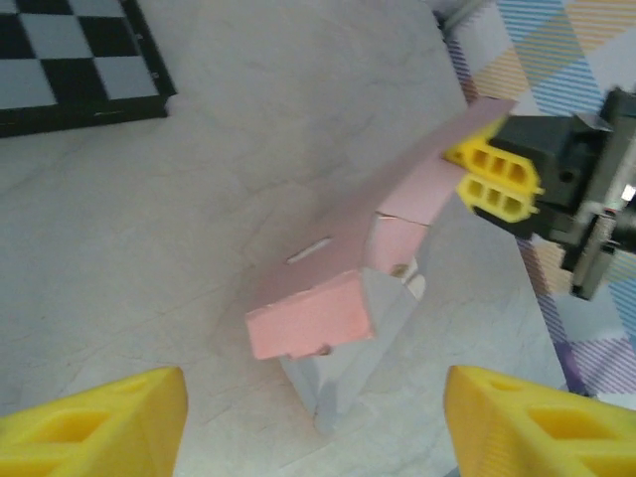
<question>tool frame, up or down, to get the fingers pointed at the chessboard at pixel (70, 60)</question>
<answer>Shift up.</answer>
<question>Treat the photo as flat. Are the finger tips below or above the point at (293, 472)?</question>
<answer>The finger tips appear above the point at (293, 472) in the photo.</answer>
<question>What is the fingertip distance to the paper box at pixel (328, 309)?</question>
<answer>Around 10.5 centimeters, I'd say.</answer>
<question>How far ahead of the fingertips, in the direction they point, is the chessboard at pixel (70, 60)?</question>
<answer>Approximately 27.9 centimeters.</answer>
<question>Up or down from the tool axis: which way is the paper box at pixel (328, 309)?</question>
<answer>The gripper should go down.</answer>
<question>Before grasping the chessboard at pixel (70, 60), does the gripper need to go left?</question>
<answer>Yes</answer>
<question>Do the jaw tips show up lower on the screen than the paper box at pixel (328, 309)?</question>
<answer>Yes.</answer>
